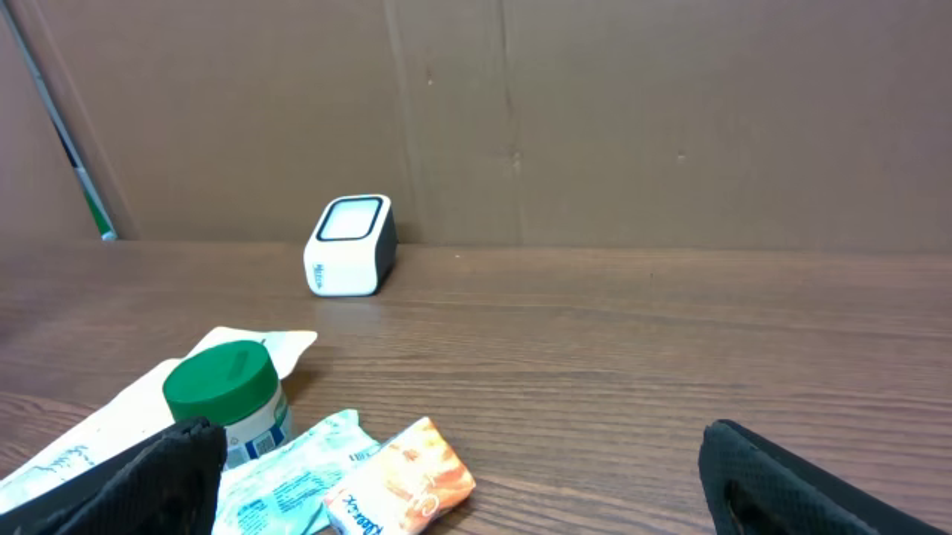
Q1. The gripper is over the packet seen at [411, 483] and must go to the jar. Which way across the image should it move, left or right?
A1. Left.

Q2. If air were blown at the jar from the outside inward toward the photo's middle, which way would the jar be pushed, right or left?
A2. Right.

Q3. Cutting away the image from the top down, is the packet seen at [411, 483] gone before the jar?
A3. No.

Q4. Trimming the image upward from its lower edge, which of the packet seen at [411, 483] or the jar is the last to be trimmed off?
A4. The jar.

